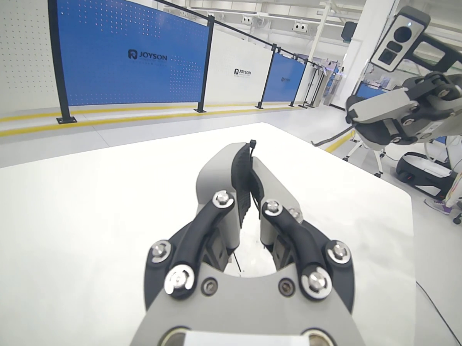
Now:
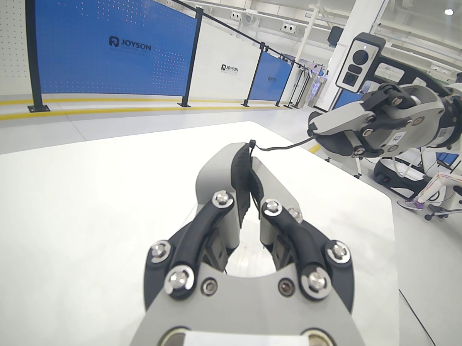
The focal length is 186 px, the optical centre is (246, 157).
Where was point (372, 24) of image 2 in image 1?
[388, 17]
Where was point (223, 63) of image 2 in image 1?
[236, 67]
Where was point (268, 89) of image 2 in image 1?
[282, 90]
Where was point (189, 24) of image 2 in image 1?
[201, 32]
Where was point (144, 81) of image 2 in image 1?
[161, 90]
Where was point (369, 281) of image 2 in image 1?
[386, 282]
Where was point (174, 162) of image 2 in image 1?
[188, 166]
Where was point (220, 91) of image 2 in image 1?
[234, 95]
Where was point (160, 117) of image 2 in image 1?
[177, 123]
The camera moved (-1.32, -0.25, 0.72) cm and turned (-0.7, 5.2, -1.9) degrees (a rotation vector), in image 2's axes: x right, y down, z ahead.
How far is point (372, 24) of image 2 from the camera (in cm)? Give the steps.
Same point in image 1: (388, 17)
Lens distortion: too large to triangulate
Depth ≈ 255.4 cm
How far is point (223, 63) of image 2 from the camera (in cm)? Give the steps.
Same point in image 1: (236, 67)
Lens distortion: small
With the camera's turn undone = (236, 67) rotated by (0.7, -5.2, 1.9) degrees = (222, 63)
Disparity in x = 222 − 223 = -1 px, too small to triangulate
Depth ≈ 271.8 cm
